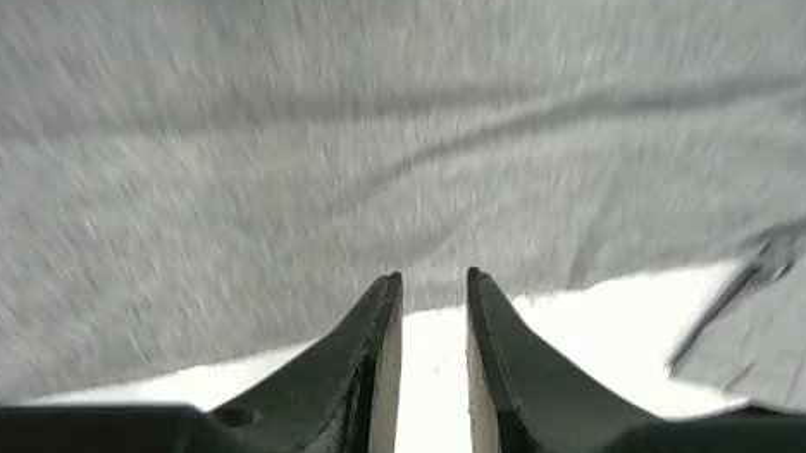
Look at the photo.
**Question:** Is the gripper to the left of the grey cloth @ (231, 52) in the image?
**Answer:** No.

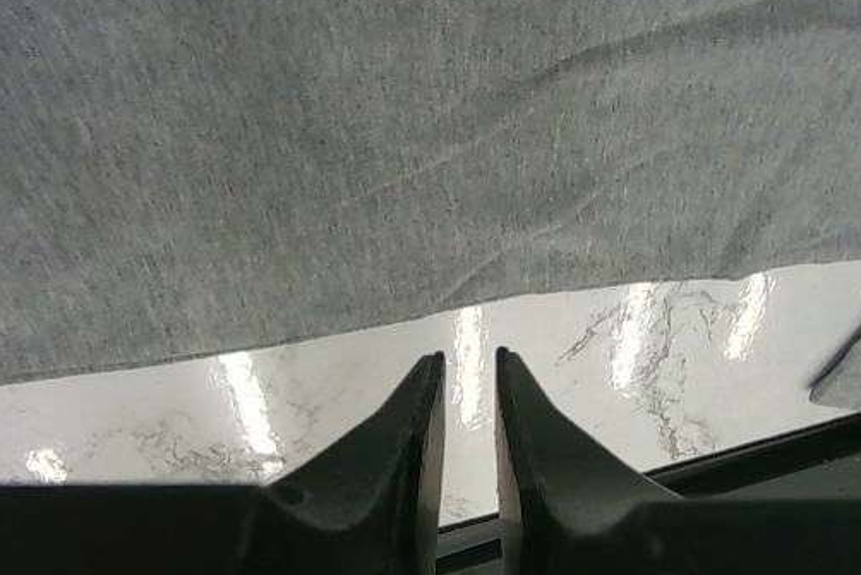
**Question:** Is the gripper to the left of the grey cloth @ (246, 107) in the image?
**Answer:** No.

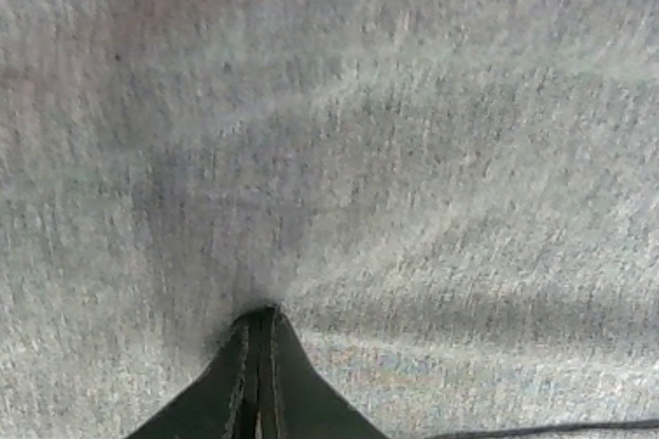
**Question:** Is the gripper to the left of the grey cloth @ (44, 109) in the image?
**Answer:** No.

